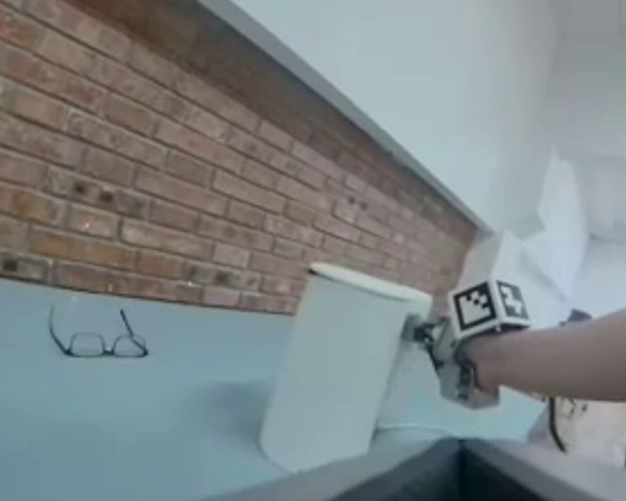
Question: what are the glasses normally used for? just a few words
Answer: helping someone see better

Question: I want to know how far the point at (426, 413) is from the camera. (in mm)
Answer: Its depth is about 616 millimeters.

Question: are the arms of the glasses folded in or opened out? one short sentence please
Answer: the arms of the glasses are opened out.

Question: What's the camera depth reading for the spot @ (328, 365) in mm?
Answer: That's 386 millimeters.

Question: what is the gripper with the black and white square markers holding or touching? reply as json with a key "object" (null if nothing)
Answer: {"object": "tall white rounded container-like object"}

